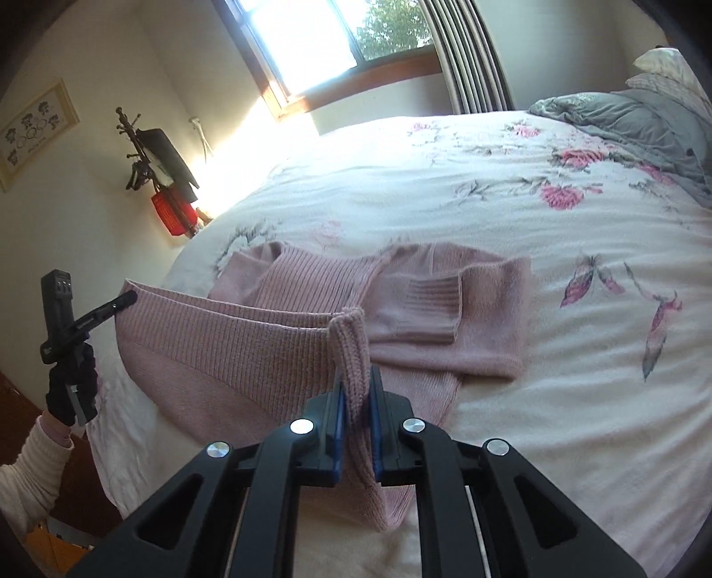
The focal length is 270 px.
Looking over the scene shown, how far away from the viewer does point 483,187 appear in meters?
0.43

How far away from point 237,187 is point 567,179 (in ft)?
8.75

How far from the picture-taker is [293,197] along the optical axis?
667 millimetres

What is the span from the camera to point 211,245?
2.104 ft

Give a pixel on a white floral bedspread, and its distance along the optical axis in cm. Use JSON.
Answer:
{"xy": [578, 400], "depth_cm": 17.7}

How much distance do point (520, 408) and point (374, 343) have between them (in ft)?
0.59

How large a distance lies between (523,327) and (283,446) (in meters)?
0.26

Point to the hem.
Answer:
(222, 329)

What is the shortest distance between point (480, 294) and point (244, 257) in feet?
1.40

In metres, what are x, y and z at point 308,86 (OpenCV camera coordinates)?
(-0.378, -1.679, 1.616)

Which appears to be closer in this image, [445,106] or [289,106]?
[445,106]

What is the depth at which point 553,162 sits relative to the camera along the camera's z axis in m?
0.41

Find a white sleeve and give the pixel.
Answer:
(43, 461)

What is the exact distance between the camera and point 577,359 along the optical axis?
201 millimetres

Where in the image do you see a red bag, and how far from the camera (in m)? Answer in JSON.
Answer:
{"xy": [169, 214], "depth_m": 1.730}

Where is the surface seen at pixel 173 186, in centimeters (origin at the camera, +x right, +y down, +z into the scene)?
(-138.4, -87.4, 158.4)

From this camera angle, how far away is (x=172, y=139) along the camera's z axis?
171.0 cm

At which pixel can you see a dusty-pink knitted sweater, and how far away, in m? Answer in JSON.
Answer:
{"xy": [467, 303], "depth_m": 0.295}

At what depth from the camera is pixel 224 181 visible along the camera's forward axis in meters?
2.24

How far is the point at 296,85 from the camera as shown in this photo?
162.3 centimetres

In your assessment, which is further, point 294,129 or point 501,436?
point 294,129

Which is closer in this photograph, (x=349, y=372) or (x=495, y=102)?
(x=349, y=372)
